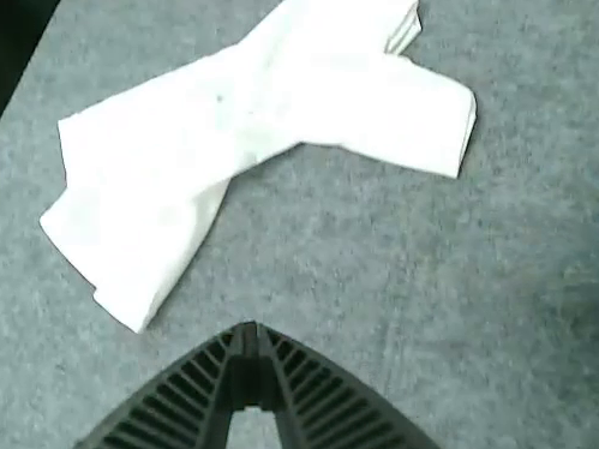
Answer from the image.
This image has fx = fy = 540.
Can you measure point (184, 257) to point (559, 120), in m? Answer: Around 0.262 m.
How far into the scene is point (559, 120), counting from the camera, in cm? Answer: It's 35.7 cm away.
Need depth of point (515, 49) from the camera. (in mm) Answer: 385 mm from the camera.
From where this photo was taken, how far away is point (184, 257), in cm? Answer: Looks like 36.7 cm.
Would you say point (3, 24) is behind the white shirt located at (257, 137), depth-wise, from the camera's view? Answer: yep
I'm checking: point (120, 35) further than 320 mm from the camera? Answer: yep
